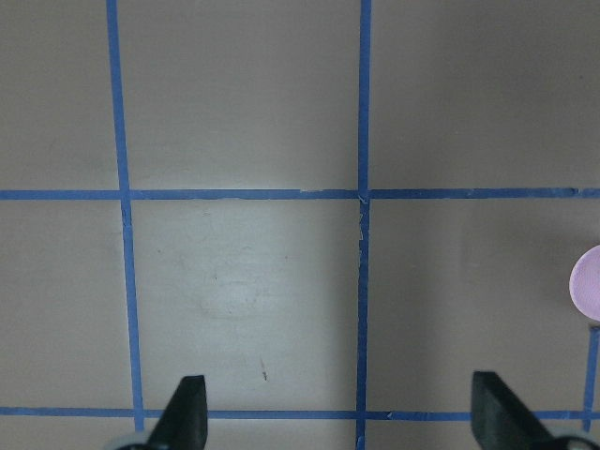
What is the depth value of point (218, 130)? 429 millimetres
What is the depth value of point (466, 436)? 470 millimetres
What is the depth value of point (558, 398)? 460 millimetres
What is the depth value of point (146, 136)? 432 millimetres
